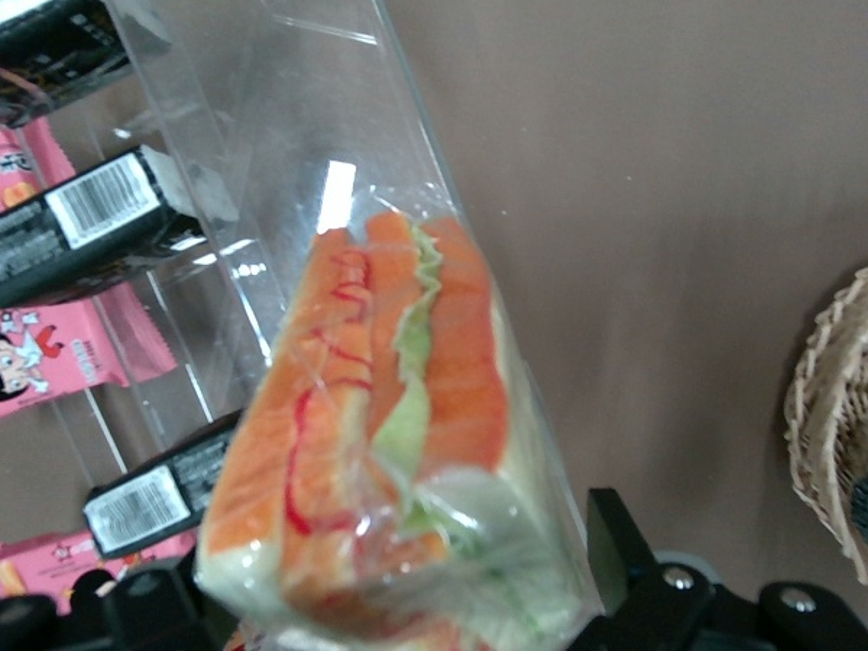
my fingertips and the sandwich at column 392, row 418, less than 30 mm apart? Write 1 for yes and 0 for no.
0
